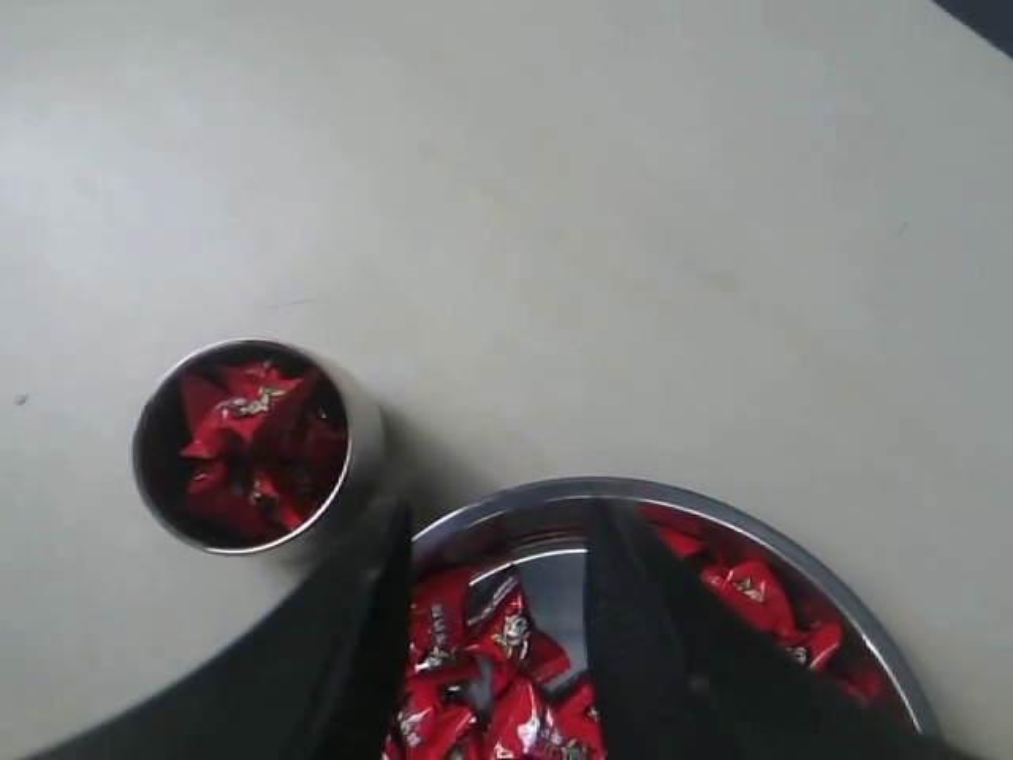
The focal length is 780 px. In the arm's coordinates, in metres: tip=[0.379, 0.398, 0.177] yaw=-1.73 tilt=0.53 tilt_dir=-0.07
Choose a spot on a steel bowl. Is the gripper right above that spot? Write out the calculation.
Steel bowl: pixel (526, 529)
Where the gripper would land: (515, 515)
Error right in the image ~ 0.004 m
Error up in the image ~ -0.005 m
Image right, in the arm's axes = (cos(yaw), sin(yaw)) = (cos(-1.73), sin(-1.73)) = (-0.159, -0.987)
Image up, in the arm's axes = (-sin(yaw), cos(yaw)) = (0.987, -0.159)
Move = error right * image right + error up * image up = 0.004 * (-0.159, -0.987) + (-0.005) * (0.987, -0.159) = (-0.006, -0.003) m
Goal = tip + move = (0.379, 0.398) + (-0.006, -0.003) = (0.373, 0.395) m
Distance to move = sqrt((-0.006)**2 + (-0.003)**2) = 0.007 m
Lined up (within 0.02 m)? 0.007 < 0.02, so yes
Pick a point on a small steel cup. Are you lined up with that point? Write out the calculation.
Small steel cup: pixel (163, 474)
Where the gripper would land: (515, 515)
Error right in the image ~ -0.106 m
Error up in the image ~ 0.013 m
Image right, in the arm's axes = (cos(yaw), sin(yaw)) = (cos(-1.73), sin(-1.73)) = (-0.159, -0.987)
Image up, in the arm's axes = (-sin(yaw), cos(yaw)) = (0.987, -0.159)
Move = error right * image right + error up * image up = -0.106 * (-0.159, -0.987) + 0.013 * (0.987, -0.159) = (0.030, 0.103) m
Goal = tip + move = (0.379, 0.398) + (0.030, 0.103) = (0.409, 0.501) m
Distance to move = sqrt(0.030**2 + 0.103**2) = 0.107 m
Lined up (within 0.02 m)? 0.107 >= 0.02, so no
